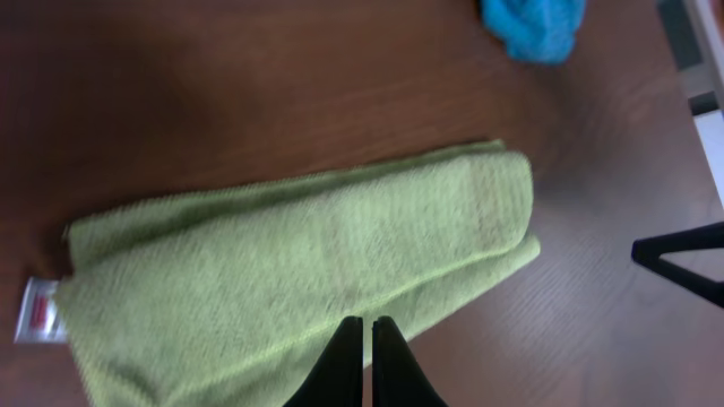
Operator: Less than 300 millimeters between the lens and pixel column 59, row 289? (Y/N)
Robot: Y
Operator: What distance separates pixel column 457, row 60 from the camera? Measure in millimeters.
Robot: 323 millimeters
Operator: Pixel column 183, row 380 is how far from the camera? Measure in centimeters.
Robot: 16 centimeters
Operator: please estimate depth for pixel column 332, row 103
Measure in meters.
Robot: 0.25 meters
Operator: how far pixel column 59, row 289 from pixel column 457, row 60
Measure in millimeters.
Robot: 315 millimeters
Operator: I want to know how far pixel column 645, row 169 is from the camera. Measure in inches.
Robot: 20 inches
